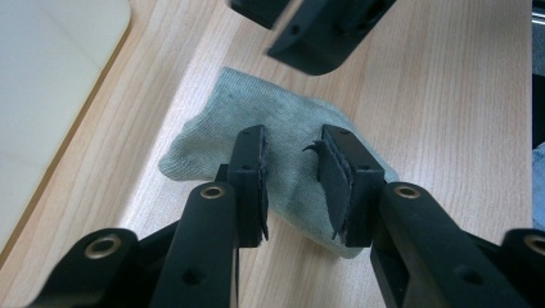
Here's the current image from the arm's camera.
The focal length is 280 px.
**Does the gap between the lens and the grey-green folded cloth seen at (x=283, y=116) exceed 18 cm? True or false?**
False.

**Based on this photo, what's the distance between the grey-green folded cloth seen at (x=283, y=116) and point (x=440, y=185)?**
8.5 cm.

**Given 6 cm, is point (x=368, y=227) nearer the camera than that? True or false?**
False.

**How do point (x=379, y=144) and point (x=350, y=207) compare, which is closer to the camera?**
Point (x=350, y=207).

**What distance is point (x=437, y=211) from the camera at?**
6.0 cm.

